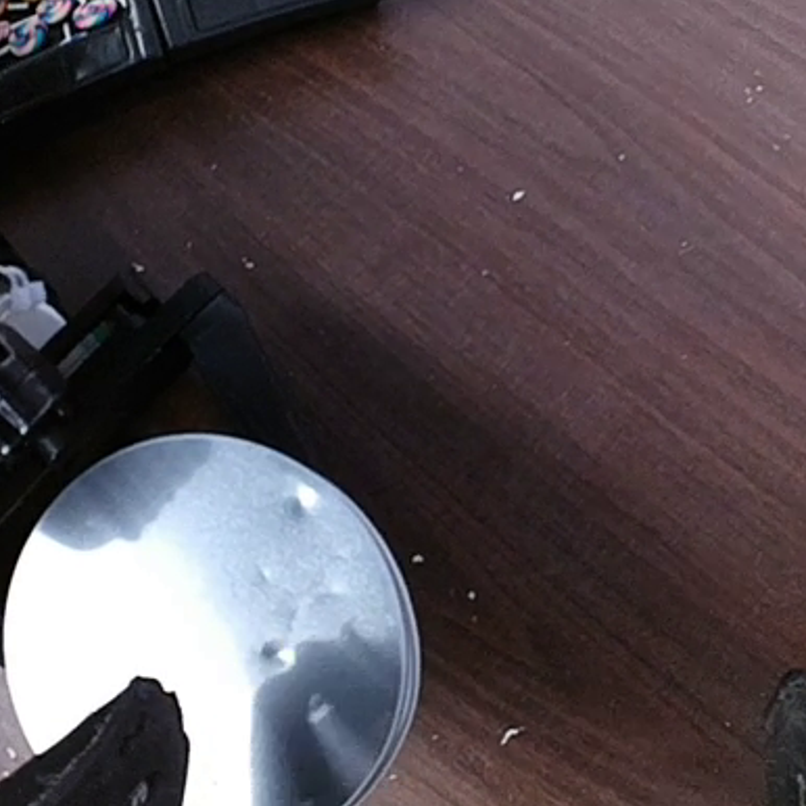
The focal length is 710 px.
Question: How much does the wrist need to advance for the fingertips to be even with the silver lid at column 197, row 564 in centimetres? Use a full sentence.
Answer: The fingertips would draw level with the silver lid at column 197, row 564 after a forward move of 3.5 cm.

Question: aligned with the silver lid at column 197, row 564 within 2.1 cm? Write 1 for yes and 0 for no.
Answer: 0

